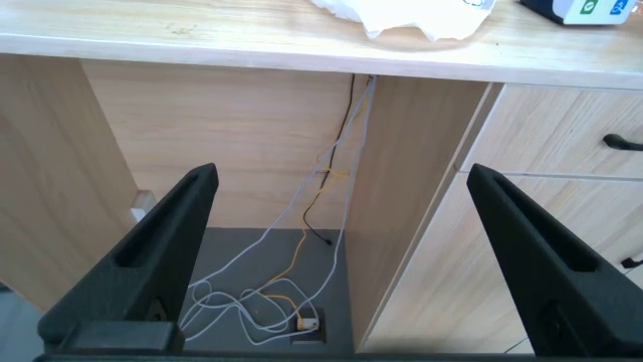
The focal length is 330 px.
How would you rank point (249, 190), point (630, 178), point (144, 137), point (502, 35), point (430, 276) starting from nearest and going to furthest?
point (502, 35) → point (630, 178) → point (430, 276) → point (144, 137) → point (249, 190)

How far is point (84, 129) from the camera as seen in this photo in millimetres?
824

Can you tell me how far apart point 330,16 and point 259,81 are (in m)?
0.473

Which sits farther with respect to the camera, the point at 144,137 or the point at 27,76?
the point at 144,137

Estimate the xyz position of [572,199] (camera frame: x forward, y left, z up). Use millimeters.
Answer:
(484, -387, -18)

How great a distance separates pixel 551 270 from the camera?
8.4cm

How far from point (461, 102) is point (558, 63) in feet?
0.345

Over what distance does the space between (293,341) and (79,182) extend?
753 mm

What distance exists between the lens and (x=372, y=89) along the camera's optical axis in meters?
0.818

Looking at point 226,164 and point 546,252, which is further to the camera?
point 226,164

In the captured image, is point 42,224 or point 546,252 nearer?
point 546,252

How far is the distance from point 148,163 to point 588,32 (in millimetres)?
1084

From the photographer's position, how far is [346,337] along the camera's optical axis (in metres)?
1.061

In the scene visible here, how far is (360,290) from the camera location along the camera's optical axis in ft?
3.211

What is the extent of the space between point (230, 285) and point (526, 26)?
106.1 cm

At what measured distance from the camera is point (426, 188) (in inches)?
20.41

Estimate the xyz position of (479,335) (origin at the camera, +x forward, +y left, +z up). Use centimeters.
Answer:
(83.1, -42.3, -37.8)

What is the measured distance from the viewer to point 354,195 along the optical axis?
3.561ft

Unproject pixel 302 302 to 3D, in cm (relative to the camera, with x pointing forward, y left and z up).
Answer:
(111.2, 4.1, -38.8)

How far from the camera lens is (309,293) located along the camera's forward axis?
113.2 cm

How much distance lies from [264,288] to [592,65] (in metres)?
1.027

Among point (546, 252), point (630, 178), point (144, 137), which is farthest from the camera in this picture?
point (144, 137)

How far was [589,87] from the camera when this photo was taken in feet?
1.212
